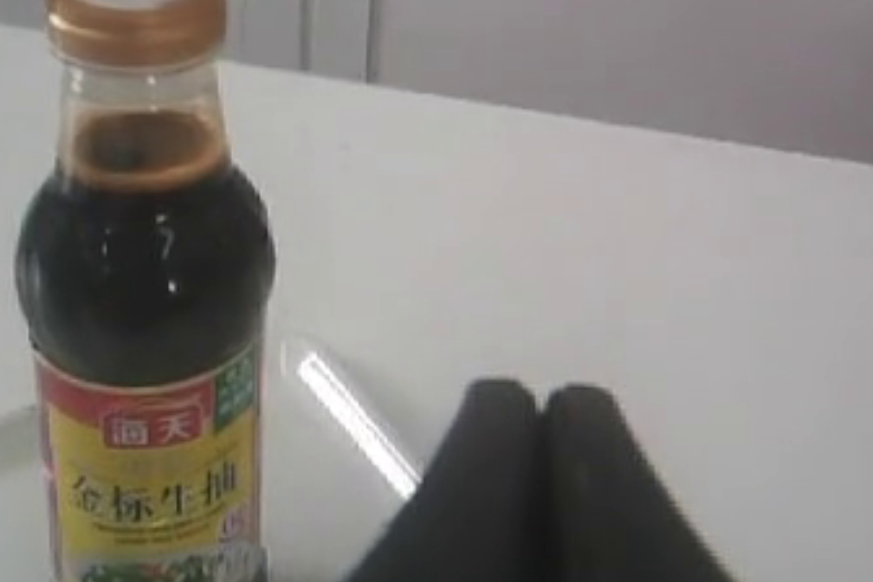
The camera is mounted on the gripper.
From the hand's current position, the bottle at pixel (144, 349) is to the left.
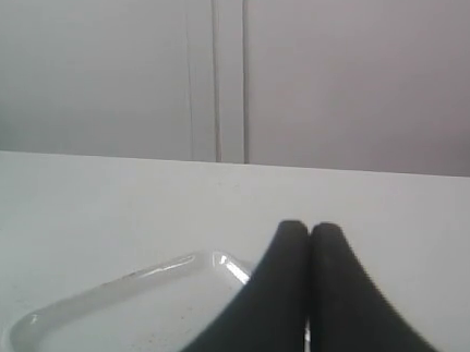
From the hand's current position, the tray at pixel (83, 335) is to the left.
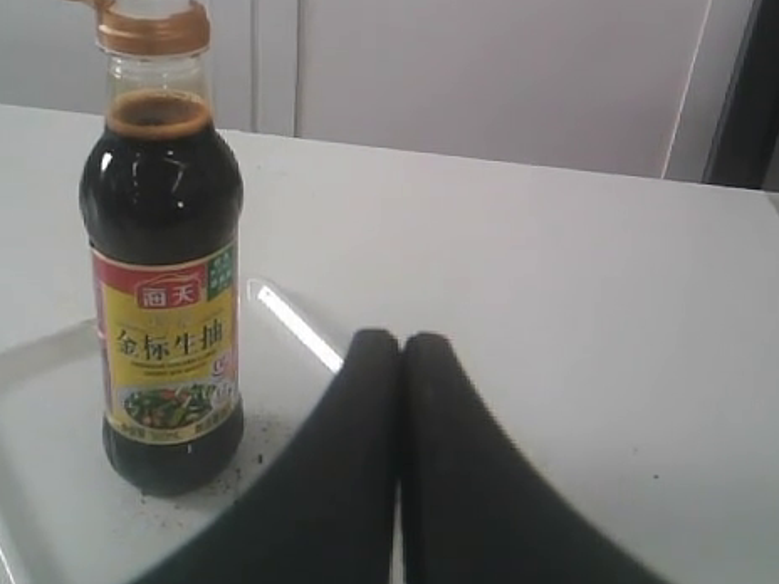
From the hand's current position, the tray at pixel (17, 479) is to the left.
